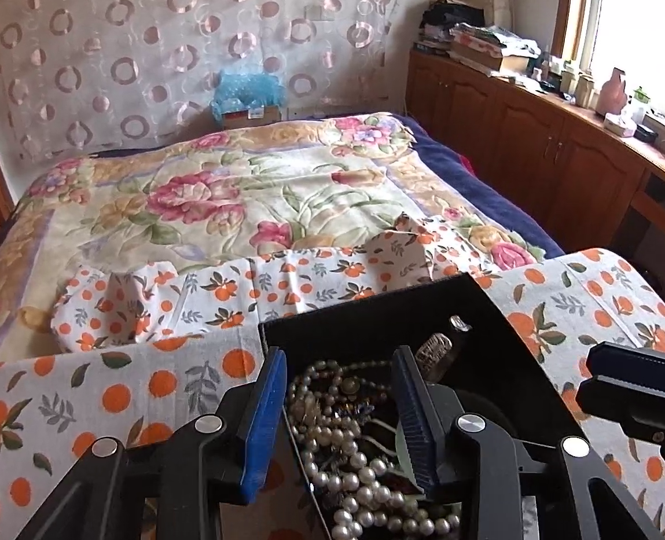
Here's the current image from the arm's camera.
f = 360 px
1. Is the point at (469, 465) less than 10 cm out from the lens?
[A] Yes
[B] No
[A] Yes
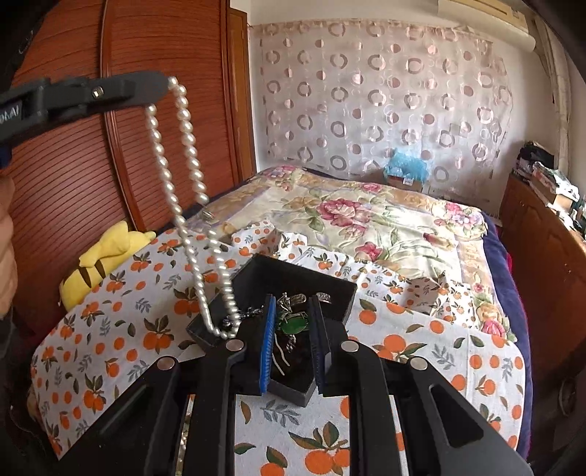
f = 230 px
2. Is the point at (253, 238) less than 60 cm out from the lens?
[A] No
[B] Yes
[A] No
